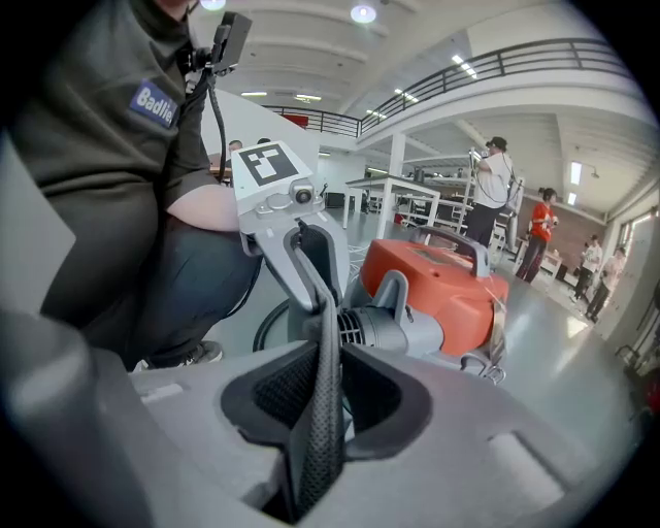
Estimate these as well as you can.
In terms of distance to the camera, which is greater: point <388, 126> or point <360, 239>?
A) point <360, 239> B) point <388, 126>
B) point <388, 126>
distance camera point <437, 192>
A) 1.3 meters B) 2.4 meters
A) 1.3 meters
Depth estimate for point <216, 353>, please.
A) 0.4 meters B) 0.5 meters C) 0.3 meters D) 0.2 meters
A) 0.4 meters
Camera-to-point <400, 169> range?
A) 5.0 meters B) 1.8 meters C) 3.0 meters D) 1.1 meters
C) 3.0 meters
